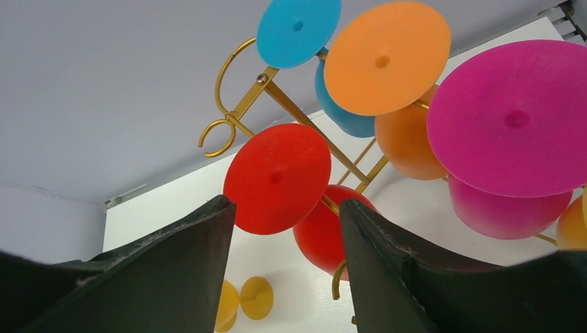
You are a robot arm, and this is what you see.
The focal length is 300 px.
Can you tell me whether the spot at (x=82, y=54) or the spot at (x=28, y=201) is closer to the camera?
the spot at (x=82, y=54)
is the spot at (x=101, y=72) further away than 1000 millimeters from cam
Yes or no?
no
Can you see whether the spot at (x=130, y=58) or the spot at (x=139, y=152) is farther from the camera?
the spot at (x=139, y=152)
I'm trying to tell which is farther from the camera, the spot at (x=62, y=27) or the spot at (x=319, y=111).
the spot at (x=319, y=111)
